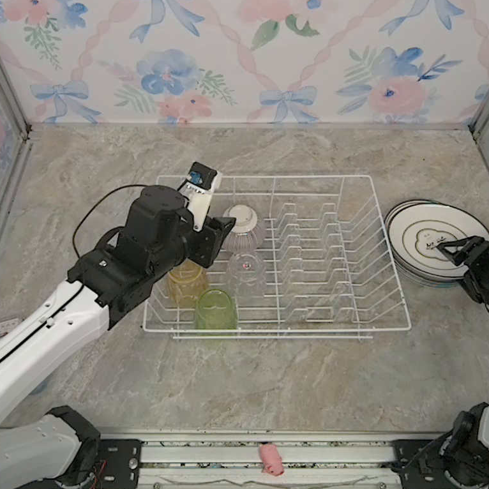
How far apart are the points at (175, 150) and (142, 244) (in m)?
0.626
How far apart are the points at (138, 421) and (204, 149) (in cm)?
62.3
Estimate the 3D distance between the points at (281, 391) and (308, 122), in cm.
68.4
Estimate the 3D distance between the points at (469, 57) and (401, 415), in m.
0.789
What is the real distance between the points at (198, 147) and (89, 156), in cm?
26.9
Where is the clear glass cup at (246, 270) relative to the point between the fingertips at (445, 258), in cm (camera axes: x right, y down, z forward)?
-39.2, 1.0, -7.2
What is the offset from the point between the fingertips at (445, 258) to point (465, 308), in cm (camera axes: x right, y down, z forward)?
3.8, 9.7, 0.1
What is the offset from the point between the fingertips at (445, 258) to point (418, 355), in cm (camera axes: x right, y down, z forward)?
-7.5, 16.8, -5.4
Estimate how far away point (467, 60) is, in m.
1.115
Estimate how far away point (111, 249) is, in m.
0.606
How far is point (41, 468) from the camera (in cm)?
59.0
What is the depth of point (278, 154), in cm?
117.7
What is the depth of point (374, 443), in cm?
78.5
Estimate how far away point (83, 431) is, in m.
0.657
